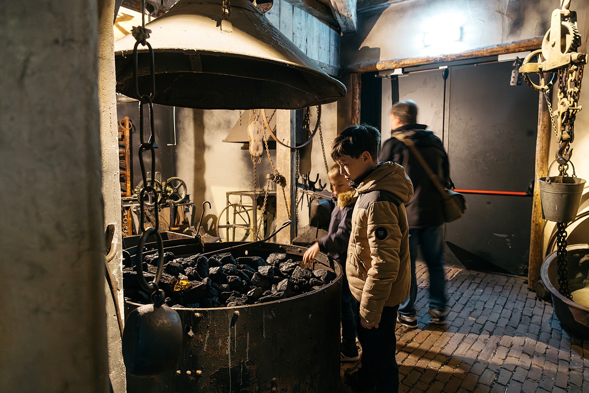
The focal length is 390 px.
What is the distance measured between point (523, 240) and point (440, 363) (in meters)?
2.90

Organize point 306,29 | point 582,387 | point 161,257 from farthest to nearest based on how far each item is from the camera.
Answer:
1. point 306,29
2. point 582,387
3. point 161,257

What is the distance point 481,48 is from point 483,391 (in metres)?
4.10

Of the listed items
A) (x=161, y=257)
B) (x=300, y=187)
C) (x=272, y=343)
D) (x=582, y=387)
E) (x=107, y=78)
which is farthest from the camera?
(x=300, y=187)

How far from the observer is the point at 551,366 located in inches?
118

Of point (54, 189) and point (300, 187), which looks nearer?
point (54, 189)

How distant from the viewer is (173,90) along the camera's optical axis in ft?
7.63

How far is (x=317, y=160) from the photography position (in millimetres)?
6379

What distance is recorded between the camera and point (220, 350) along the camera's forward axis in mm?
1776

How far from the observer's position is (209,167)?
7945 mm

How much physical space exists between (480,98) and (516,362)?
11.5ft

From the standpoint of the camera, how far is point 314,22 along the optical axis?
5219 millimetres

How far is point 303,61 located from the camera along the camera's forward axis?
5.00ft

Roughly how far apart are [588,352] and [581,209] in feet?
6.24

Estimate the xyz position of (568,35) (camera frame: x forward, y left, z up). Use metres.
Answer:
(3.21, -2.27, 1.33)

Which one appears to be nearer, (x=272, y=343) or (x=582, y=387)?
(x=272, y=343)

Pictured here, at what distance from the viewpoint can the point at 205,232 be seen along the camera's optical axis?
798 centimetres

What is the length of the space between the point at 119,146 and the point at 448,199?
20.0 ft

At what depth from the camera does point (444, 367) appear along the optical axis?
299 centimetres

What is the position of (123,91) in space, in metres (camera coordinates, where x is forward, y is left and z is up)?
(2.00, 0.89, 0.54)

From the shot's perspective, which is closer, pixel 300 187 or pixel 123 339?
pixel 123 339

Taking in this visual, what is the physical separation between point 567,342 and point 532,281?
1.41 m

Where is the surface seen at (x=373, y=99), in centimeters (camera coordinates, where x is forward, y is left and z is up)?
(613, -126, 153)
